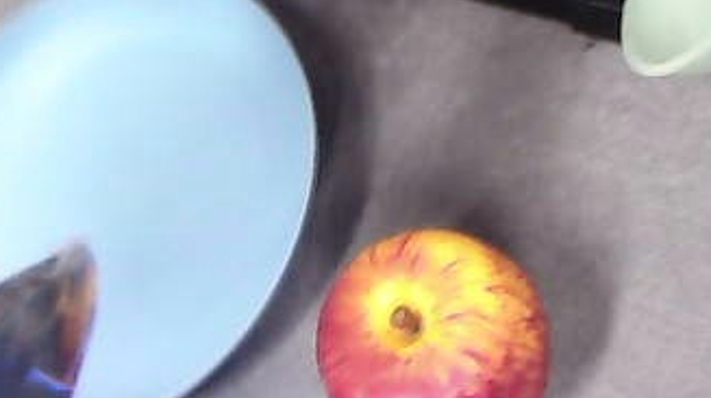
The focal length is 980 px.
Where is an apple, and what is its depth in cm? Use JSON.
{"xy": [433, 340], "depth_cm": 29.4}
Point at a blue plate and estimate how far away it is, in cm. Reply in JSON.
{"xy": [98, 185], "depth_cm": 42.5}
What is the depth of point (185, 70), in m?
0.433
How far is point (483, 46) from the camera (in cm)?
39.8
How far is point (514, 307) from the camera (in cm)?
29.8
